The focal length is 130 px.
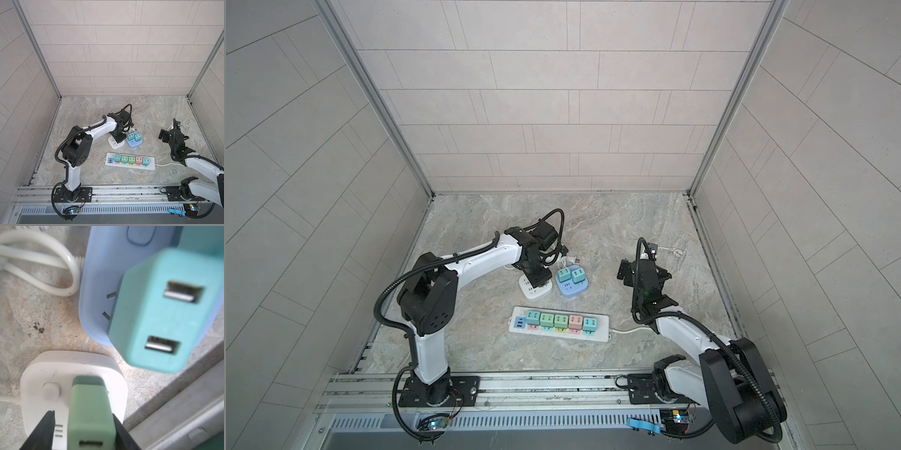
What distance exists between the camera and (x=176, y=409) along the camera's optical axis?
14.8 centimetres

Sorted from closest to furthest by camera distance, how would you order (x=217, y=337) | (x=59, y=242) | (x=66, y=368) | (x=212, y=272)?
(x=212, y=272) → (x=59, y=242) → (x=66, y=368) → (x=217, y=337)

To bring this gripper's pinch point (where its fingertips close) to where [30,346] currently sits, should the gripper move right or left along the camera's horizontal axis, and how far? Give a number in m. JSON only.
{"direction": "left", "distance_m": 0.060}

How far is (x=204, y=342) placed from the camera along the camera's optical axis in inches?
5.94

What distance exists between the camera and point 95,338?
0.314 feet

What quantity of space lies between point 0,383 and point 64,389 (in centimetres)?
8.7

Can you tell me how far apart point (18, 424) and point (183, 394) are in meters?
0.20

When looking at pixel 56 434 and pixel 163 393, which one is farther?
pixel 163 393

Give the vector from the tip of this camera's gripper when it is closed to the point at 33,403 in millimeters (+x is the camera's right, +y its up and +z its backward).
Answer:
(-45, 1, -8)

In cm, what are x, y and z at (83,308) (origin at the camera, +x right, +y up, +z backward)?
(-2.1, 2.0, -8.8)

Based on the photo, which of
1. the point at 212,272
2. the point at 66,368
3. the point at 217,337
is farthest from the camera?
the point at 217,337

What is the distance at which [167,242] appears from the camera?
89mm

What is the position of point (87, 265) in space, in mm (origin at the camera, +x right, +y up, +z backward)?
(-16, 44, -82)

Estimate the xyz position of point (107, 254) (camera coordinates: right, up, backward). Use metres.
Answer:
(-0.004, 0.049, -0.083)

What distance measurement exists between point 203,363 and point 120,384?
101 mm

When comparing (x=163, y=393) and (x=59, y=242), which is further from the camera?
(x=163, y=393)

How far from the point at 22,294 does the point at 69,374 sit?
8.2cm

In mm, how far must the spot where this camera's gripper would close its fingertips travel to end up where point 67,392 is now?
22

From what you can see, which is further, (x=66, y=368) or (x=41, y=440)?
(x=66, y=368)

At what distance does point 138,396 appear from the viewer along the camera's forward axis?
155mm

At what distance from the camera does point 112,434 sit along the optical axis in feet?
0.22

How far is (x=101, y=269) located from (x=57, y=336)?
7.0 centimetres

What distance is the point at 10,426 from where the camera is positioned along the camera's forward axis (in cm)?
13.0

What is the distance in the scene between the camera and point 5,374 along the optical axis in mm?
113

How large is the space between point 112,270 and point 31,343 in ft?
0.32

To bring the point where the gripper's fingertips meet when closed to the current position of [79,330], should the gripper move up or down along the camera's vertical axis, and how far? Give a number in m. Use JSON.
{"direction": "up", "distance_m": 0.062}

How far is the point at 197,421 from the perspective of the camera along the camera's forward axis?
5.33 inches
